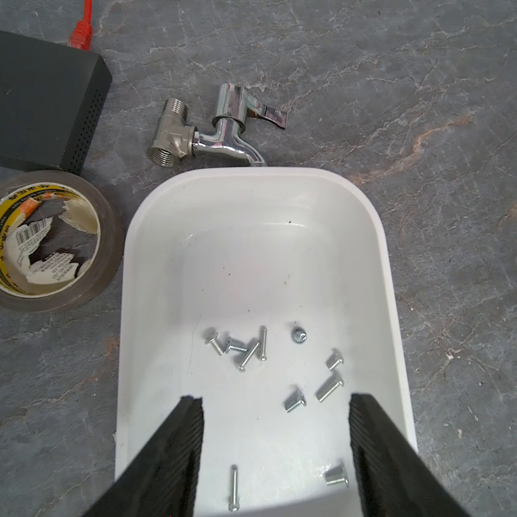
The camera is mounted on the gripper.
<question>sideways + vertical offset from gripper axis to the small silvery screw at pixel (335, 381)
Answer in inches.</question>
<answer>1.9 in right, then 3.8 in down.</answer>
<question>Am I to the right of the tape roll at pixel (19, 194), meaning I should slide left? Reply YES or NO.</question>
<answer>YES.</answer>
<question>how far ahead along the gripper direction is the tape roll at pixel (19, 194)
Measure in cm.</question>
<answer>14.8 cm.</answer>
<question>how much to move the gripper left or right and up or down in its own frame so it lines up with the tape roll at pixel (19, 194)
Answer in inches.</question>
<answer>7.4 in left, then 1.0 in up.</answer>
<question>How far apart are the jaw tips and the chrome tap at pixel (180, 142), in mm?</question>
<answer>206 mm.</answer>
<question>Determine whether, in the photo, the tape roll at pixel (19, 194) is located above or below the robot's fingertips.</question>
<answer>Above.</answer>
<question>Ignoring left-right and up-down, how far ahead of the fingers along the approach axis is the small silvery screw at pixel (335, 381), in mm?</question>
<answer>94 mm.</answer>
